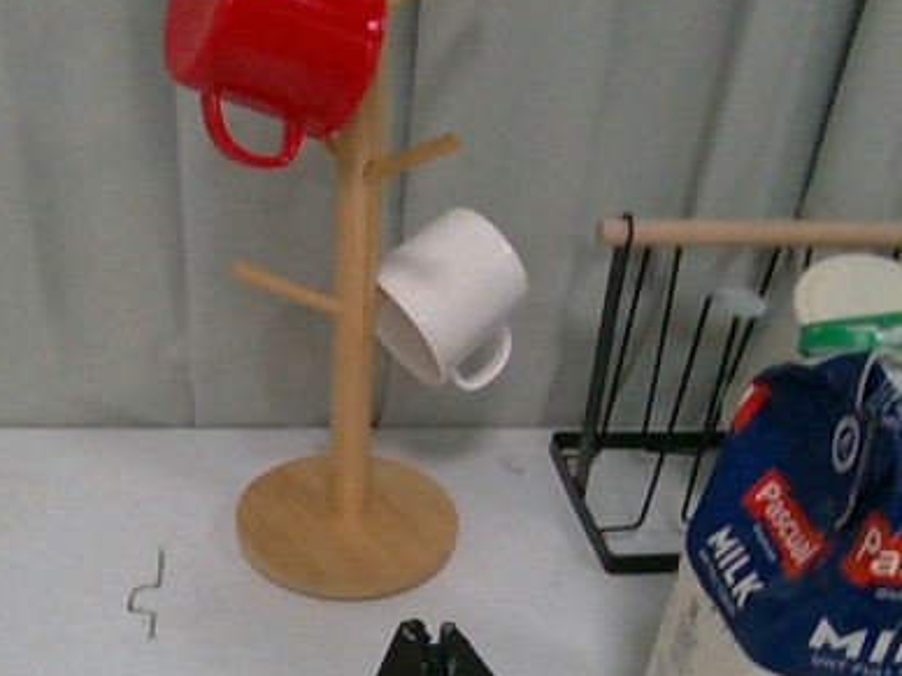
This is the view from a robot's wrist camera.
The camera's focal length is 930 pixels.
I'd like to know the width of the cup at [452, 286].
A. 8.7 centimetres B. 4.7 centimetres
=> A. 8.7 centimetres
